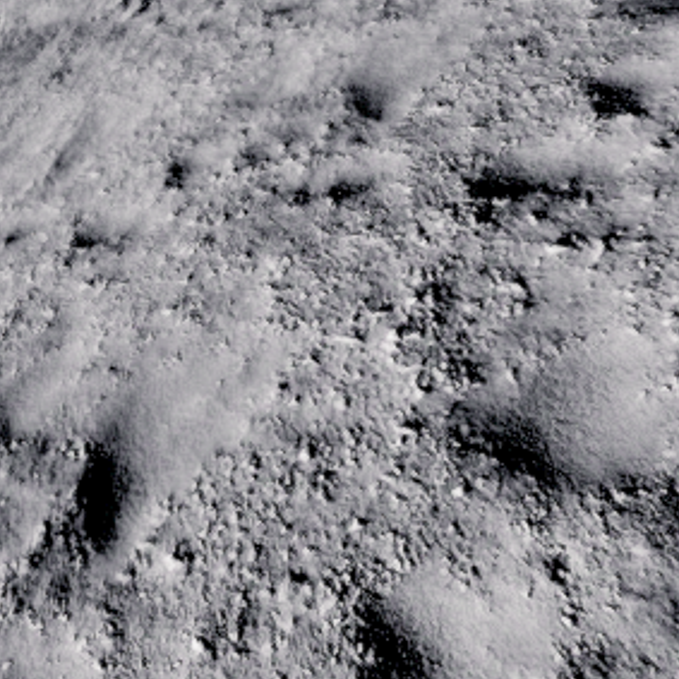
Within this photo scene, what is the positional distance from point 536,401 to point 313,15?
22.6ft

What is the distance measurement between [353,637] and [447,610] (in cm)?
42

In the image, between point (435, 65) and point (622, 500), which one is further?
point (435, 65)

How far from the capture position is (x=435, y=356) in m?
4.14

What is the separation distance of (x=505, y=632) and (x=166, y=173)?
240 inches

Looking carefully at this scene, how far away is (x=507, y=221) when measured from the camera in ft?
15.7

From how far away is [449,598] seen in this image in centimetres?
299

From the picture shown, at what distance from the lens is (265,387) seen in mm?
4613

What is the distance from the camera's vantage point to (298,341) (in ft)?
15.8

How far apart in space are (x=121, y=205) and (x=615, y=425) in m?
5.77

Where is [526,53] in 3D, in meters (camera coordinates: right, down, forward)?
(1.50, -2.20, 6.27)

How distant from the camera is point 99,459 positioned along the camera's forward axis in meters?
4.82

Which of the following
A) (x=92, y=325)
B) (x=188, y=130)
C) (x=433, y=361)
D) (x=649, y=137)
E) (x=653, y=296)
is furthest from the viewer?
(x=188, y=130)

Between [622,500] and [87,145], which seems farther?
[87,145]

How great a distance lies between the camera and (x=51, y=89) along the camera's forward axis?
11.8 meters

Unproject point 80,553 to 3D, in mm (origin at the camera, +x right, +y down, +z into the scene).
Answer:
(-1411, 1197, 4244)

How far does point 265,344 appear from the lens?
4950mm

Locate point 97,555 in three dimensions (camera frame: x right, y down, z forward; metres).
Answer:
(-1.30, 1.19, 4.16)

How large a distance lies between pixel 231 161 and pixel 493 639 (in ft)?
18.0

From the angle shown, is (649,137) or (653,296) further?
(649,137)

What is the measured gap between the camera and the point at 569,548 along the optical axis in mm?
2919

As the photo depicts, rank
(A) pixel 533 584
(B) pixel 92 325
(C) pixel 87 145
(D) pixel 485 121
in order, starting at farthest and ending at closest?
(C) pixel 87 145
(B) pixel 92 325
(D) pixel 485 121
(A) pixel 533 584

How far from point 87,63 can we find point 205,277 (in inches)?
288
